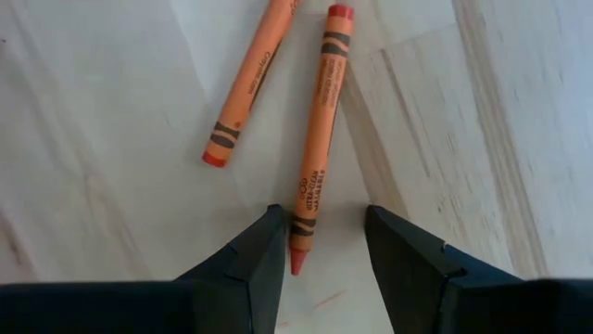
the surface at <220, 272> distance to camera: 6 cm
deeper of the surface at <422, 78> and the surface at <484, 278>: The surface at <422, 78>
the surface at <220, 272> / the surface at <300, 225> distance: 5 cm
farthest of the surface at <8, 312> and the surface at <533, 276>: The surface at <533, 276>
the surface at <36, 124> range from camera: 11 cm
